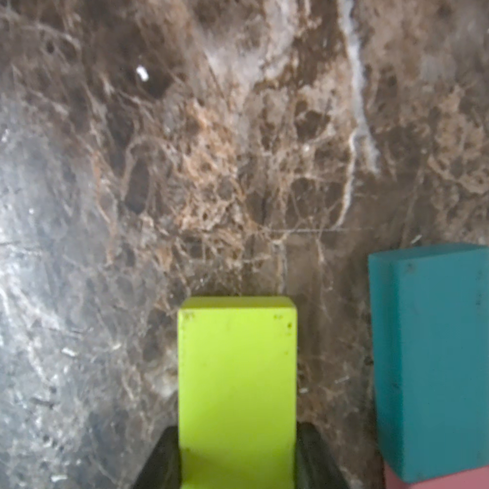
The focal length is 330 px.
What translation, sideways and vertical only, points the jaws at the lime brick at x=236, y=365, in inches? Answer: 0.1 left, 1.1 up
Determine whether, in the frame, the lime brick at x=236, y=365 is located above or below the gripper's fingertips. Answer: above
